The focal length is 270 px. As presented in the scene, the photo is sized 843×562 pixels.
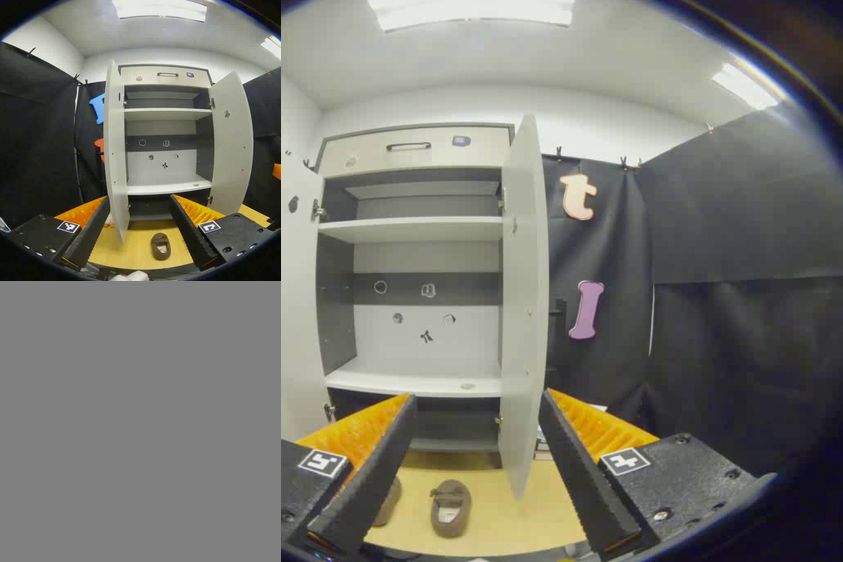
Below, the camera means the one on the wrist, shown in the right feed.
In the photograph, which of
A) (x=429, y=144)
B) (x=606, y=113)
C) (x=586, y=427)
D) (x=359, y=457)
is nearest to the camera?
(x=359, y=457)

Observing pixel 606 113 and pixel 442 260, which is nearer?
pixel 442 260

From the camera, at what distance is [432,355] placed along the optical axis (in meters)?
0.74

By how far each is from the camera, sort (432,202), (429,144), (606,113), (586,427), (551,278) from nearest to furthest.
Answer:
(586,427) < (429,144) < (432,202) < (551,278) < (606,113)

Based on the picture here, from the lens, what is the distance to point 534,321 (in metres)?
0.34

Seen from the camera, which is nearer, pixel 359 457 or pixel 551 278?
pixel 359 457

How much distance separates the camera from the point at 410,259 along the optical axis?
28.59 inches

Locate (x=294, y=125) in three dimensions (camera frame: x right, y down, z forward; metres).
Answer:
(-1.578, -1.292, 0.715)

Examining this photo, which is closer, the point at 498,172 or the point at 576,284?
the point at 498,172

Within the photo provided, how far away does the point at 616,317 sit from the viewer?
1.24 m

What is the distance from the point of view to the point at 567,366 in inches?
45.82

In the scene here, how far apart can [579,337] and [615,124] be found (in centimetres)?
149.0

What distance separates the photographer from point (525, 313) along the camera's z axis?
15.16 inches

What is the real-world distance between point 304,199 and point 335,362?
50.1cm

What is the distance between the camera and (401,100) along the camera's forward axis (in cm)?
113.0

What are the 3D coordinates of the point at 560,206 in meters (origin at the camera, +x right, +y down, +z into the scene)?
(0.013, -0.394, 1.196)

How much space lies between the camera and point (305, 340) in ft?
1.10

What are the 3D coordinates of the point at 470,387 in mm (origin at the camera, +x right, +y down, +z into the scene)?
(-205, 295, 556)

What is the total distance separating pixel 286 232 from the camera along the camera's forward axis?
27.2 cm

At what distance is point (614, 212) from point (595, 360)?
0.81 meters

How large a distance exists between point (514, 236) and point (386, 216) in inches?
20.30

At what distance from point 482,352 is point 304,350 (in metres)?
0.55

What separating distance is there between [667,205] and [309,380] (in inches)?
59.82
